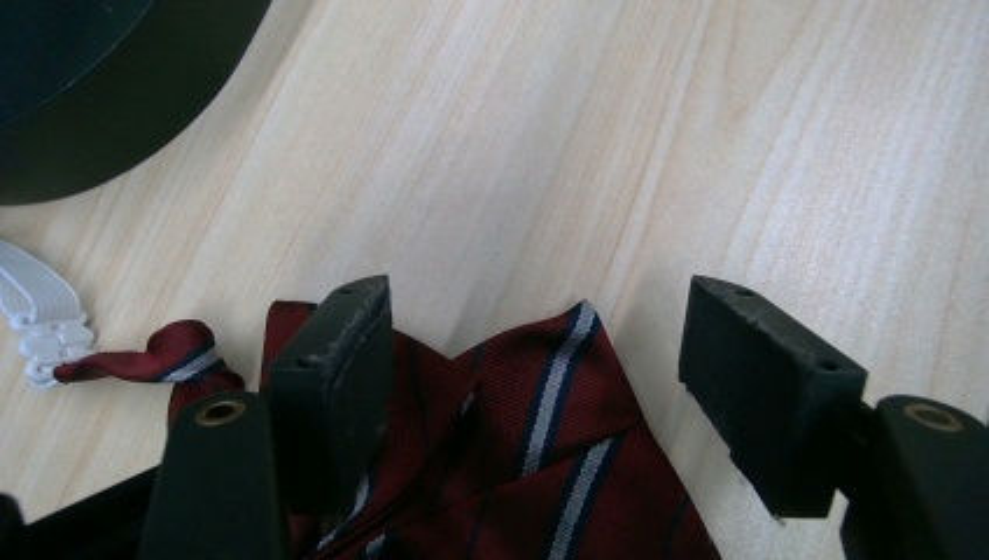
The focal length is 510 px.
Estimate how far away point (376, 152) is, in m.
0.136
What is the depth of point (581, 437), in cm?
11.2
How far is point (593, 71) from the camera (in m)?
0.132
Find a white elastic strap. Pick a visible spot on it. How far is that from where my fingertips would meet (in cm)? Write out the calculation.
Where the fingertips would meet: pixel (537, 314), depth ≈ 11.4 cm
White elastic strap: pixel (38, 299), depth ≈ 14.1 cm
Forward = object depth − fingertip depth = 14.1 − 11.4 = 2.7 cm
Right of the fingertips ≈ -13.7 cm
Down from the fingertips ≈ -0.2 cm
Straight-line distance = √(forward² + right² + down²) = √(2.7² + (-13.7)² + (-0.2)²) = 14.0 cm
